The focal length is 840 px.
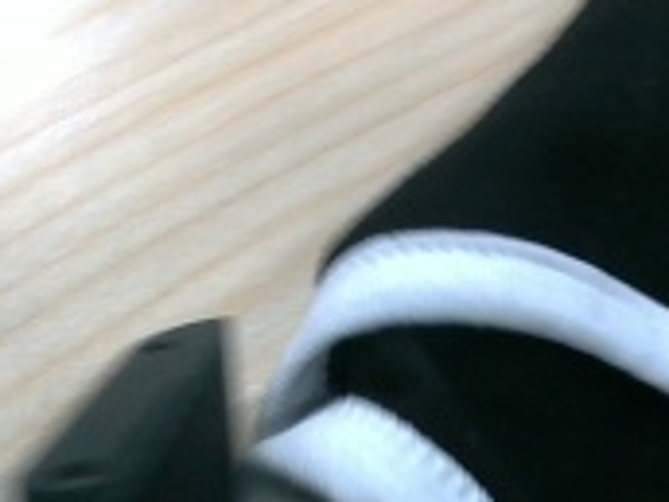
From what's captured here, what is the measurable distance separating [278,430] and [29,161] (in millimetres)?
68

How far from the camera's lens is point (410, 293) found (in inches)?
4.00

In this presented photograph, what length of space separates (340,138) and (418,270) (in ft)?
0.134

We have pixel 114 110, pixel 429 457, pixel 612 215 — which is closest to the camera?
pixel 429 457

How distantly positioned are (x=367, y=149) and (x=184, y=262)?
0.110 feet

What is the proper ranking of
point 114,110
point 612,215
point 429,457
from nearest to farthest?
point 429,457 → point 612,215 → point 114,110

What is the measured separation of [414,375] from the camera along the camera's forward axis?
0.099 m

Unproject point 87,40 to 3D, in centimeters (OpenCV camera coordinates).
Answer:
(-4.1, -3.5, 15.0)

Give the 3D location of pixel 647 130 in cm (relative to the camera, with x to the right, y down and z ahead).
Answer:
(4.6, -1.8, 12.1)

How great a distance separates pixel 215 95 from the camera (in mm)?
143

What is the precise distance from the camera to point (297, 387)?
3.86 inches

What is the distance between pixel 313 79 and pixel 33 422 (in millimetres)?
69

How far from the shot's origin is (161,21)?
0.152m

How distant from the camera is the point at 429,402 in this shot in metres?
0.097

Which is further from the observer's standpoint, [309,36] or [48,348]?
[309,36]

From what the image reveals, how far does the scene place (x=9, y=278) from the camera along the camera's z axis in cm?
12.7

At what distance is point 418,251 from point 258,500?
36 mm

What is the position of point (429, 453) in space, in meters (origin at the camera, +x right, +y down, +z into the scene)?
(0.010, 0.022, 0.090)

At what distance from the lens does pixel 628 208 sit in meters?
0.113

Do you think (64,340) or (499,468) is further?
(64,340)

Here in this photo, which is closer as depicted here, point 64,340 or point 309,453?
point 309,453

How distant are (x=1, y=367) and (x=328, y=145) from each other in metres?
0.058

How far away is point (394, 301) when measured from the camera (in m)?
0.101
